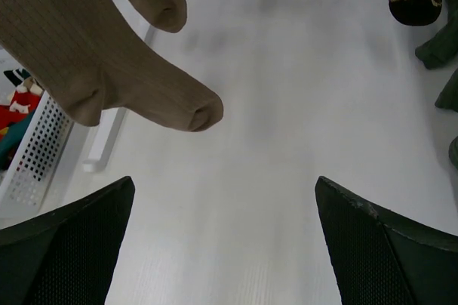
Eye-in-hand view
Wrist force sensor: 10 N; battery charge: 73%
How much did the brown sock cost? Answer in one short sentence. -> I can't tell the sock's price from a photo.
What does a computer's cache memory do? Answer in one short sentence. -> It keeps frequently used data close to the processor so it can be reached faster.
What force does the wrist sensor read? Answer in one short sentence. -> The wrist force sensor reads 10 N.
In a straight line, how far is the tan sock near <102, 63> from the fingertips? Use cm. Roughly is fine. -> about 15 centimeters
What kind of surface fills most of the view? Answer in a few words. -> A smooth, pale grey-white surface
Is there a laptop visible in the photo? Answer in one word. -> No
